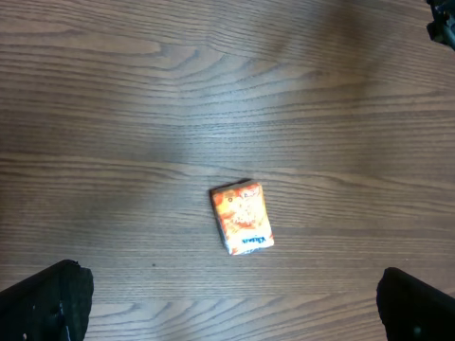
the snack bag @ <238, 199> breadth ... 5 cm.
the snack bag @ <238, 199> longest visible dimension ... 8 cm.
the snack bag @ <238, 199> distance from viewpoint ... 32 cm.
